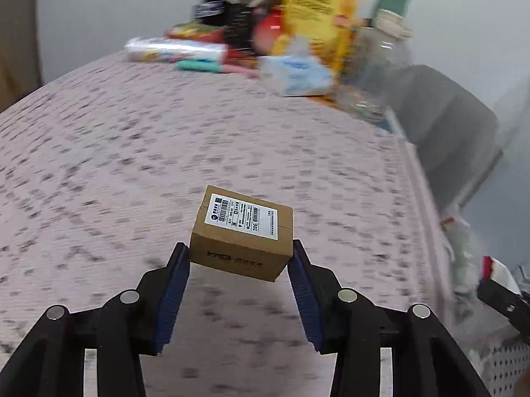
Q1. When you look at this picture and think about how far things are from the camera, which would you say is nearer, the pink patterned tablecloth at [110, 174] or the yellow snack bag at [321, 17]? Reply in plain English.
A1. Comparing the pink patterned tablecloth at [110, 174] and the yellow snack bag at [321, 17], the smaller distance from the camera belongs to the pink patterned tablecloth.

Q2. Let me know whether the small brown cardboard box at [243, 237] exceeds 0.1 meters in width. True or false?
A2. false

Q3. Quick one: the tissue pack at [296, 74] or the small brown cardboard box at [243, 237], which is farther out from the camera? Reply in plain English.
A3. Comparing how far the small brown cardboard box at [243, 237] and the tissue pack at [296, 74] are from the camera, the farther is the tissue pack.

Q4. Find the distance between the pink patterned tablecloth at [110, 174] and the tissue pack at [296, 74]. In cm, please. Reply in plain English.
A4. Taking depth into account, the pink patterned tablecloth at [110, 174] and the tissue pack at [296, 74] are 35.3 centimeters apart.

